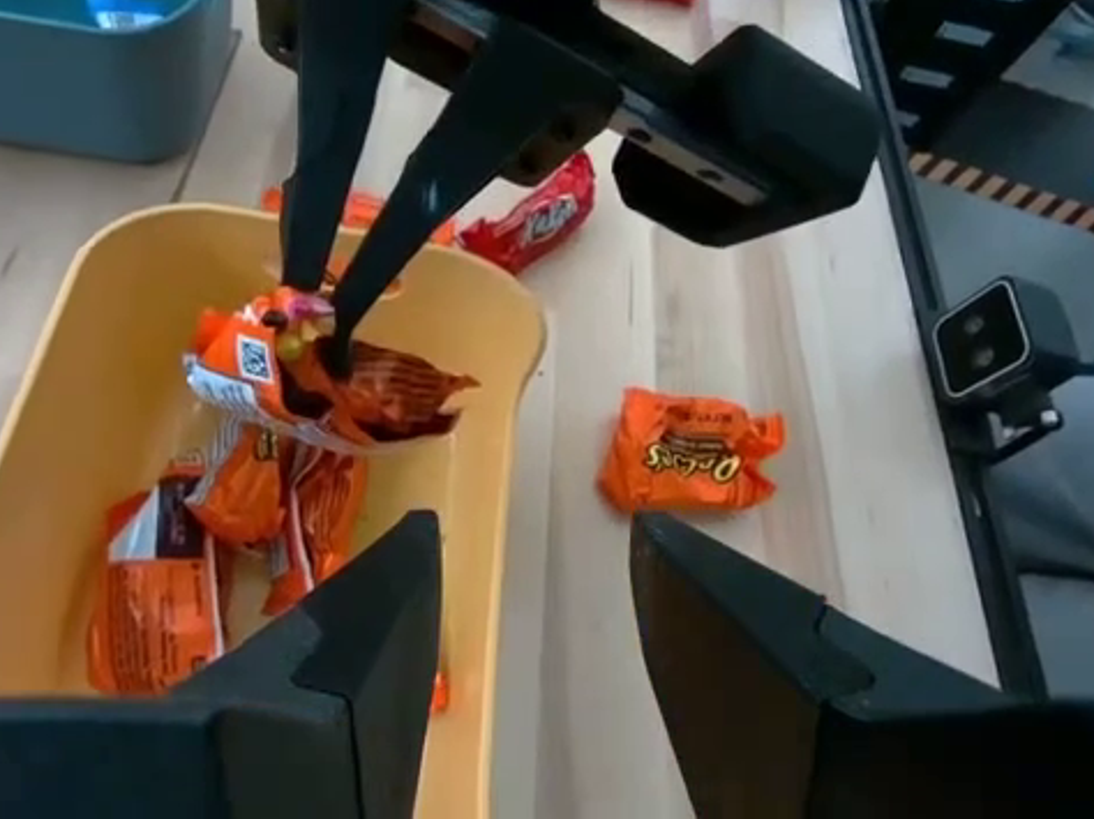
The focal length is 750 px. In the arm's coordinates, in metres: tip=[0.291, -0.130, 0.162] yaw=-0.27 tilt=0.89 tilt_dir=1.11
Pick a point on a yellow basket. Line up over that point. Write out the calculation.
Yellow basket: at (72, 427)
Where the gripper would land: (395, 706)
Gap right in the image ≈ -0.106 m
Gap up in the image ≈ 0.067 m
Image right, in the arm's axes = (cos(yaw), sin(yaw)) = (cos(-0.27), sin(-0.27)) = (0.964, -0.267)
Image up, in the arm's axes = (-sin(yaw), cos(yaw)) = (0.267, 0.964)
Move = gap right * image right + gap up * image up = -0.106 * (0.964, -0.267) + 0.067 * (0.267, 0.964) = (-0.084, 0.093) m
New position = tip + move = (0.291, -0.130) + (-0.084, 0.093) = (0.207, -0.037) m
Distance to move = sqrt((-0.084)^2 + 0.093^2) = 0.125 m
Already lined up (within 0.02 m)? 0.125 >= 0.02, so no
